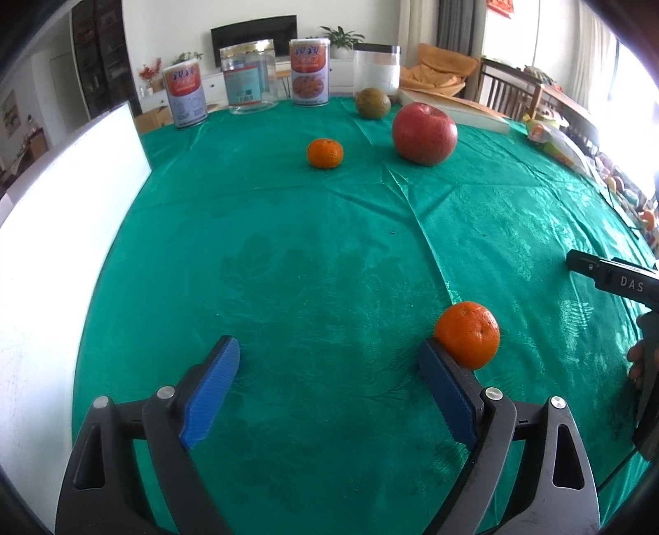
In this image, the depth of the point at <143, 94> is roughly 67.1 inches.
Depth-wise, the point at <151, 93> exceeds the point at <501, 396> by 67.1 inches.
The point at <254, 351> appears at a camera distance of 4.6 inches.
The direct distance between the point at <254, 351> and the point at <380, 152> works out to 8.7 inches.
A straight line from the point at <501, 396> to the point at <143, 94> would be 129.0 inches long.
